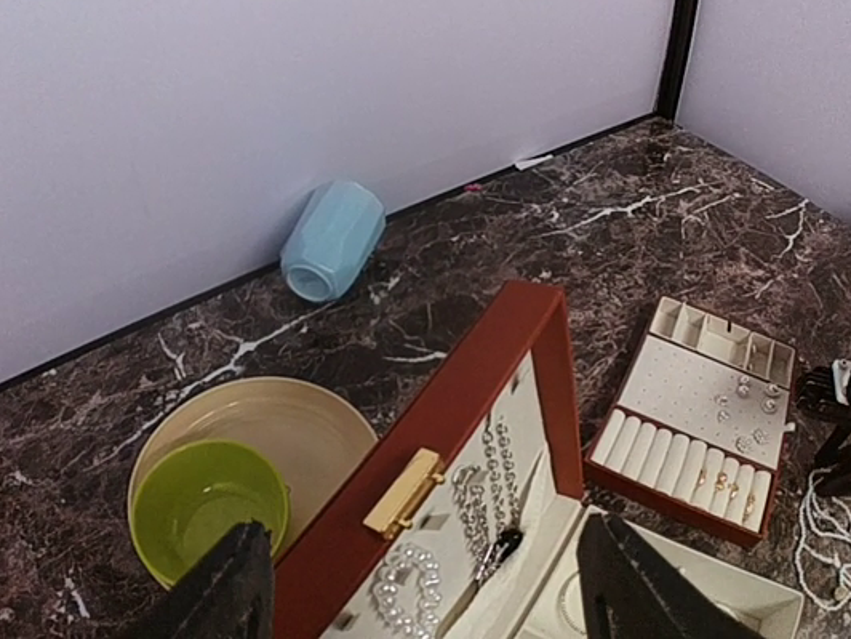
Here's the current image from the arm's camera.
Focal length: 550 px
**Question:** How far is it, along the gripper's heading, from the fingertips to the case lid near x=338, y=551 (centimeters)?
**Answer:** approximately 3.8cm

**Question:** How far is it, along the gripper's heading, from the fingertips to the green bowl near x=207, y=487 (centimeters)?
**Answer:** approximately 19.6cm

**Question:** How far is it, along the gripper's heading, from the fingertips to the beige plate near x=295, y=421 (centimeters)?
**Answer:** approximately 26.7cm

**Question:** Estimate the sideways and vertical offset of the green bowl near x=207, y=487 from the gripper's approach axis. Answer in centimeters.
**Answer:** left by 15.6cm / down by 21.3cm

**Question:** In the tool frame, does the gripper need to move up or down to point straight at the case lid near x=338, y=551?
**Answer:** down

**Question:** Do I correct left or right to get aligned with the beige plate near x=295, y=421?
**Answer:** left

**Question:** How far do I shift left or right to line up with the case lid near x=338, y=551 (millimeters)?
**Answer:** left by 26mm

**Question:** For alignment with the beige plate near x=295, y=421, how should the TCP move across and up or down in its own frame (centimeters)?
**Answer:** left by 10.0cm / down by 20.4cm

